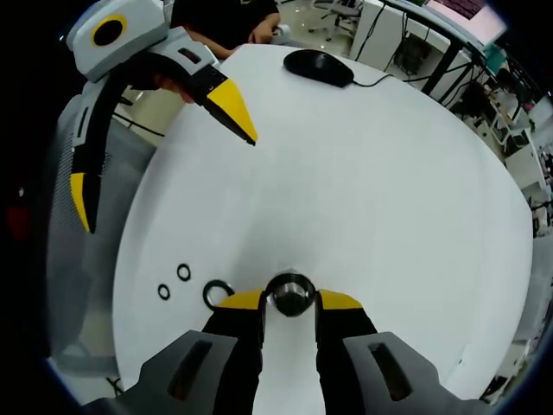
[request] In terms of distance to the camera, which is greater: pixel (193,302) or the black mouse at pixel (319,66)?
[reply] The black mouse at pixel (319,66).
[request] Distance from camera to pixel (383,116) minus distance to pixel (272,236): what is it?
[reply] Around 3.3cm.
[request] I'd like to know which is nearer the camera: pixel (268,62) or pixel (384,309).
[reply] Pixel (384,309).
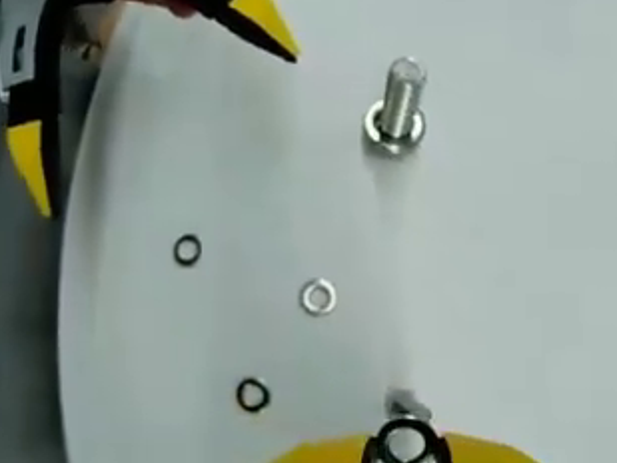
[request] In terms of distance to the camera, which is greater: the held washer at pixel (406,446) or pixel (196,224)?
[reply] Pixel (196,224).
[request] Distance from camera to pixel (460,66) minus distance to pixel (476,386): what is it?
[reply] Around 6.5cm.
[request] I'd like to know which is nearer the camera: pixel (112,324) or pixel (44,152).
[reply] Pixel (44,152).
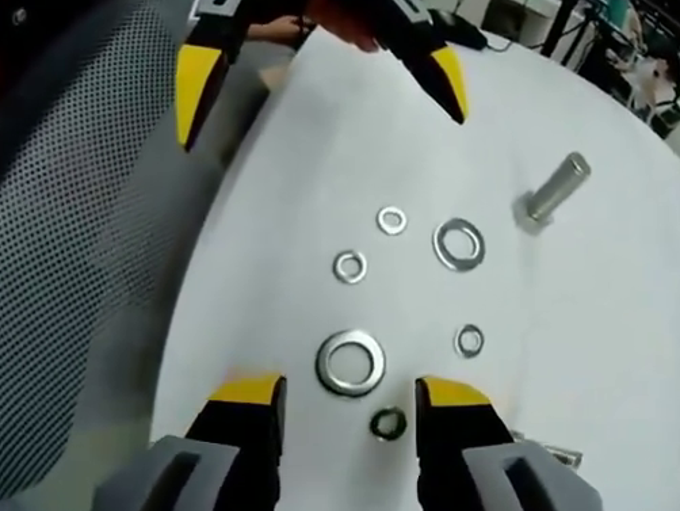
[request] In terms of distance to the camera, which is greater: the small washer at pixel (389,426) or pixel (220,65)?
[reply] The small washer at pixel (389,426).
[request] Distance from camera to pixel (333,137) minus distance to pixel (218,372): what is it?
[reply] Around 6.3cm.
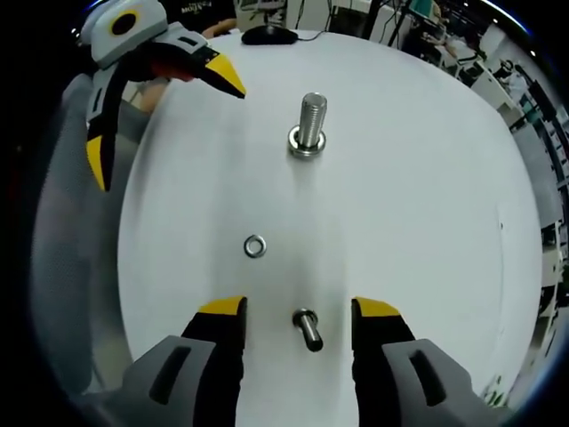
[request] In terms of distance to the camera, which is greater: pixel (212,237) or the large bolt at pixel (310,120)?
[reply] Pixel (212,237).
